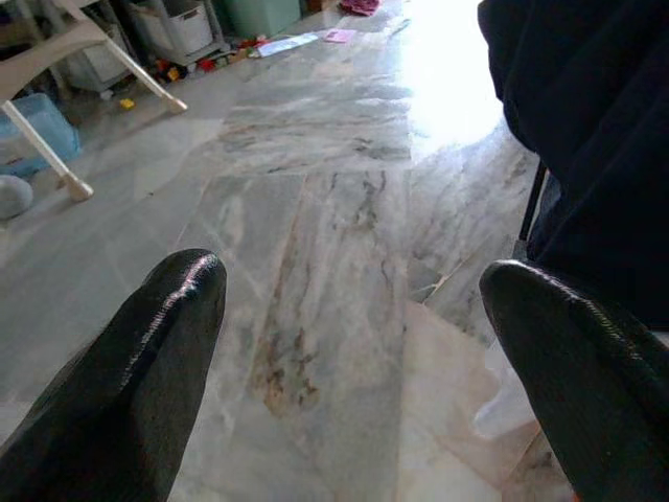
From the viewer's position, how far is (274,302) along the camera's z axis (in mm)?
944

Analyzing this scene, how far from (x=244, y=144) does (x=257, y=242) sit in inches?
17.33

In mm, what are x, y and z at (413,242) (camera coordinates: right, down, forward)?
(180, -22, 1011)

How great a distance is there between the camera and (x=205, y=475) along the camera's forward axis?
0.725 m

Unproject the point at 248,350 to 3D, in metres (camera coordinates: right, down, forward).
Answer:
(-0.184, 0.204, 0.873)

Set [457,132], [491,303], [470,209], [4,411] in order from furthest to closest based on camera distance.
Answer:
[457,132] > [470,209] > [4,411] > [491,303]

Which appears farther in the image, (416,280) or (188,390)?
(416,280)

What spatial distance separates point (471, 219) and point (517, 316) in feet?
3.260

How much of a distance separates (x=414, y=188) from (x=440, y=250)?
22.3cm

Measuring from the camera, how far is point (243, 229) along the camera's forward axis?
1106 millimetres

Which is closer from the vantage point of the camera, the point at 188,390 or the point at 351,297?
the point at 188,390

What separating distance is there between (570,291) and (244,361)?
2.775ft

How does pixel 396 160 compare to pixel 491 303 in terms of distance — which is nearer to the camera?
pixel 491 303

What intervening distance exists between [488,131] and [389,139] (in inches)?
11.55

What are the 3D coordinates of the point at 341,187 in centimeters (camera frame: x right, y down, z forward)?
(1.0, -17.5, 117.1)

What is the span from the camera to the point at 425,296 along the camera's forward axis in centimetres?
91.0

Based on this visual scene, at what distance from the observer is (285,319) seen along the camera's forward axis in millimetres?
912

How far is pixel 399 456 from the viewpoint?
715 mm

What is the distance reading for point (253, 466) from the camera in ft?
2.388

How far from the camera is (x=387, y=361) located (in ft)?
2.716

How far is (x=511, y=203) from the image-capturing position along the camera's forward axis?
1.055 meters

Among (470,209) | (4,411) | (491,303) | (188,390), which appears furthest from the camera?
(470,209)

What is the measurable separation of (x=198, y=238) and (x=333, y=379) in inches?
20.91
